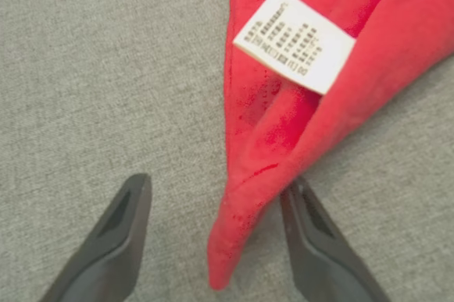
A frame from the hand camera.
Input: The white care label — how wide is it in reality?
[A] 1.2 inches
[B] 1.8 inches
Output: [A] 1.2 inches
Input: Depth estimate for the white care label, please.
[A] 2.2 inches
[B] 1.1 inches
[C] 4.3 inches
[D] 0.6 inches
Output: [C] 4.3 inches
